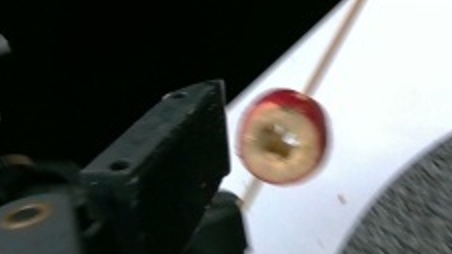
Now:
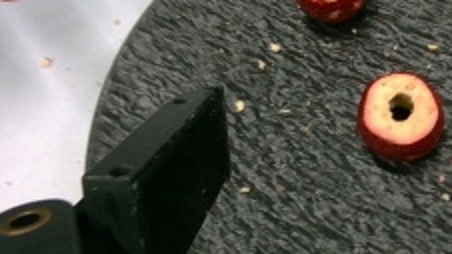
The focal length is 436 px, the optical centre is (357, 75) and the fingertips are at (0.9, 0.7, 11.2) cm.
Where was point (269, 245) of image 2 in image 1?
out of view
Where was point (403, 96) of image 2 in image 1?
out of view
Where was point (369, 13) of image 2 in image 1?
out of view
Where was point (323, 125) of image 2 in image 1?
out of view
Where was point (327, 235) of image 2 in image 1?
out of view
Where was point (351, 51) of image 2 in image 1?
out of view
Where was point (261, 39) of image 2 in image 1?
out of view
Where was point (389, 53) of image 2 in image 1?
out of view
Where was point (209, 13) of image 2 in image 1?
[392, 252]
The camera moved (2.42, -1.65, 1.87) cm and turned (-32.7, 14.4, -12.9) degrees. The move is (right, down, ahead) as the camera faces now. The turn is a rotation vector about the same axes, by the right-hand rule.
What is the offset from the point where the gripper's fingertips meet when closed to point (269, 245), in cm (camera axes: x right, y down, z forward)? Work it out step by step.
In image 1: out of view, so can't triangulate
Depth by eye ~ 15.4 cm
Right of the camera = (x - centre x) * depth / focal length = (269 - 357) * 15.4 / 436 = -3.1 cm
Down from the camera = (y - centre y) * depth / focal length = (245 - 75) * 15.4 / 436 = 6.0 cm
Offset = (right, down, depth) - fingertips = (-3.1, 6.0, 15.4) - (0.9, 0.7, 11.2) = (-4.0, 5.3, 4.2) cm
Would the fingertips close on that exact spot? no
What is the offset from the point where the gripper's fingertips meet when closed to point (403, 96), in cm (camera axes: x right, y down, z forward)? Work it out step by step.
In image 1: out of view, so can't triangulate
Depth by eye ~ 15.2 cm
Right of the camera = (x - centre x) * depth / focal length = (403 - 357) * 15.2 / 436 = 1.6 cm
Down from the camera = (y - centre y) * depth / focal length = (96 - 75) * 15.2 / 436 = 0.7 cm
Offset = (right, down, depth) - fingertips = (1.6, 0.7, 15.2) - (0.9, 0.7, 11.2) = (0.7, 0.0, 4.0) cm
Would the fingertips close on that exact spot? no
